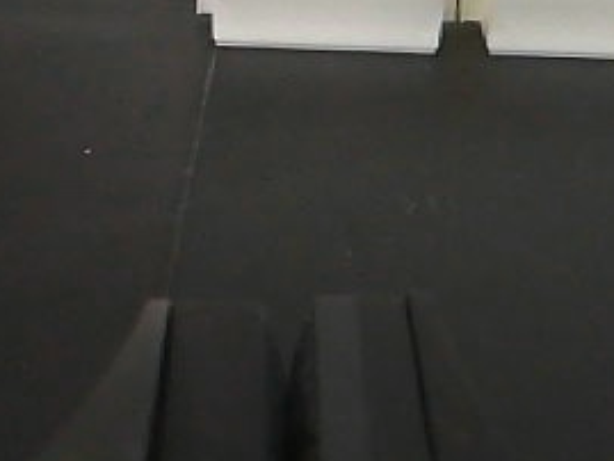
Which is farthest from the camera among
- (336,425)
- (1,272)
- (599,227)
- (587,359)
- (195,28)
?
(195,28)

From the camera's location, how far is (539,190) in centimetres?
51.0

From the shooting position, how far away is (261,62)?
62.0 centimetres

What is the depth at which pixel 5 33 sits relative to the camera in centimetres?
64.3

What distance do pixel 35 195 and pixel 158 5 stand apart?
0.237m

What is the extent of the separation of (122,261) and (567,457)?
0.607 feet

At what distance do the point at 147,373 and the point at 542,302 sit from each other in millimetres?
353

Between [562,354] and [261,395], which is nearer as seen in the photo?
[261,395]

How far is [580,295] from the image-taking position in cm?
44.2

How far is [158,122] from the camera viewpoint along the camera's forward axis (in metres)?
0.555

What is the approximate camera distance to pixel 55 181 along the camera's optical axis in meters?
0.502

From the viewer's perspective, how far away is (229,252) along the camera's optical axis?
45.9cm

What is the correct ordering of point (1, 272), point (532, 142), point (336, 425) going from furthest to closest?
point (532, 142)
point (1, 272)
point (336, 425)

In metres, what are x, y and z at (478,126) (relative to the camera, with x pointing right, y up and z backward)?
(0.085, 0.052, -0.562)

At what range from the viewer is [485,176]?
1.708ft

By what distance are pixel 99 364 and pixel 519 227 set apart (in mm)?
190

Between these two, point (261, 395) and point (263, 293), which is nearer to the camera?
point (261, 395)

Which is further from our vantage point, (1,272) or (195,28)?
(195,28)

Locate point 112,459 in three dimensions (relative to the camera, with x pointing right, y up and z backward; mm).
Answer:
(-15, -17, -89)

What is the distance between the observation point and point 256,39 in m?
0.636

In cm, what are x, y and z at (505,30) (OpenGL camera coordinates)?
(11.2, 11.3, -63.1)

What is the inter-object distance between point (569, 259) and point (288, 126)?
15.9 cm
